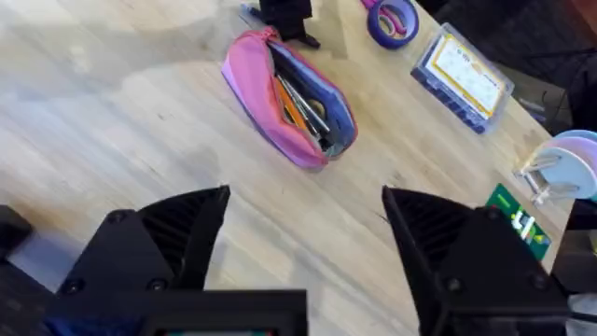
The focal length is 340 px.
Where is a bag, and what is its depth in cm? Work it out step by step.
Position in the image: (249, 70)
Opposite edges: (230, 47), (342, 151)
Size in pixels = √((342 − 230)² + (151 − 47)²) = 153 px
Real size ≈ 22.5 cm
Depth = focal length × real size / size in pixels = 340 × 22.5 / 153 = 50.0 cm
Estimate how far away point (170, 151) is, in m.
0.472
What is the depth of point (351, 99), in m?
0.593
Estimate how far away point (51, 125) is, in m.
0.430
